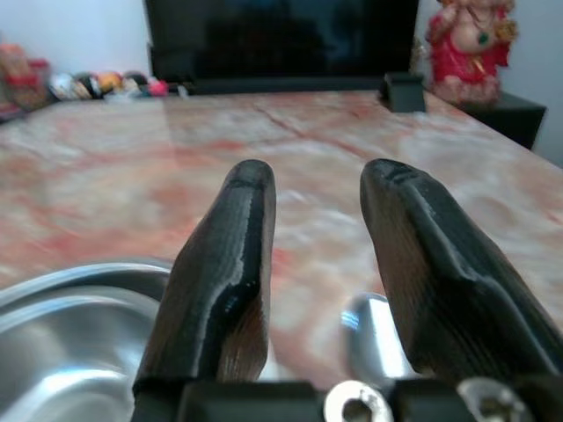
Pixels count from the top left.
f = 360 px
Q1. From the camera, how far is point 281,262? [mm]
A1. 291mm

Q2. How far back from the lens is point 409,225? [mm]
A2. 65mm

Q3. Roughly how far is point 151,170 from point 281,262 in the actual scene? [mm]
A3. 263mm

